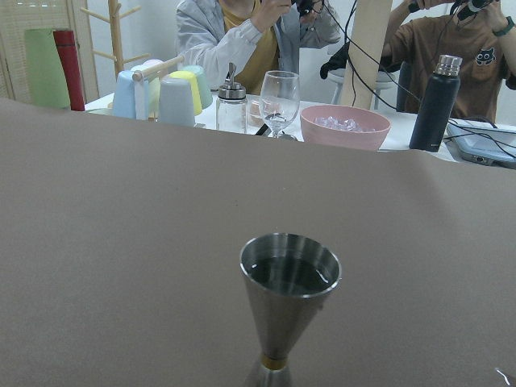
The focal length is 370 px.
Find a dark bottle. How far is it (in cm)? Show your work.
Pixel: (443, 85)
Edge pixels: (423, 99), (451, 108)
Apparent size = sqrt((451 - 423)^2 + (108 - 99)^2) = 29 px
Actual size ≈ 6.6 cm
Depth = focal length * actual size / apparent size = 370 * 6.6 / 29 = 84.2 cm
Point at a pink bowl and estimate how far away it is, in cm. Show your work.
Pixel: (316, 133)
Edge pixels: (300, 121), (388, 132)
Apparent size = sqrt((388 - 300)^2 + (132 - 121)^2) = 89 px
Actual size ≈ 17.7 cm
Depth = focal length * actual size / apparent size = 370 * 17.7 / 89 = 73.6 cm
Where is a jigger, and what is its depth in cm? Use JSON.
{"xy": [291, 272], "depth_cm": 19.2}
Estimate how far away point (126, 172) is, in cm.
49.8
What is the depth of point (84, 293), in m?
0.302
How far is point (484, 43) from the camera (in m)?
1.400
